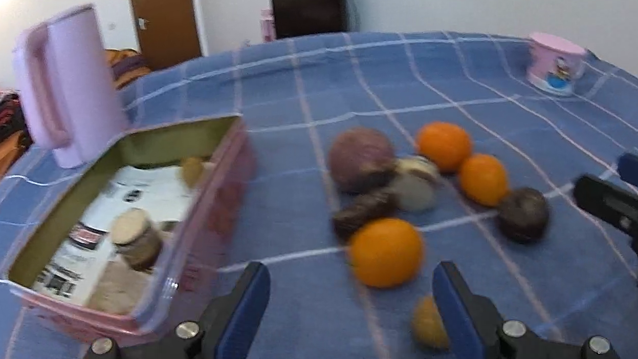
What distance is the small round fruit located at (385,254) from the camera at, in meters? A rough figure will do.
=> Around 0.15 m.
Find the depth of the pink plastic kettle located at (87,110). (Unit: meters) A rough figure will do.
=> The depth is 0.30 m.
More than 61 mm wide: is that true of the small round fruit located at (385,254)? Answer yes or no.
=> no
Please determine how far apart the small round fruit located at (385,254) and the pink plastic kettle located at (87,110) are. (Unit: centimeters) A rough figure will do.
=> 42 cm
